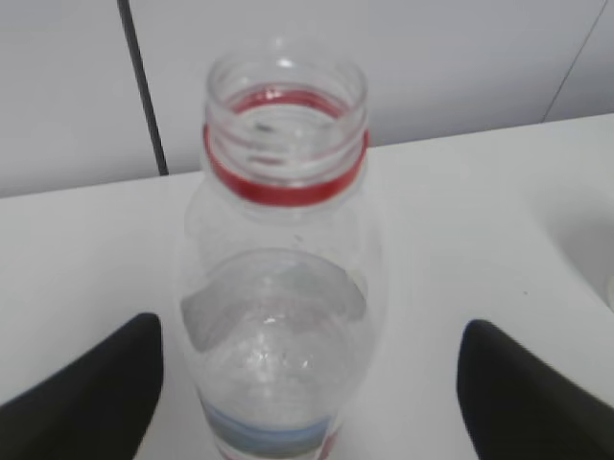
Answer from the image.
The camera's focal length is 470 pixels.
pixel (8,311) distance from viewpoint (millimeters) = 291
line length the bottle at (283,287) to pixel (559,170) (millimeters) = 270
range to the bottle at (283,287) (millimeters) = 317
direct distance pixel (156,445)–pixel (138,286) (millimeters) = 103
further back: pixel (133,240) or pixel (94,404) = pixel (133,240)
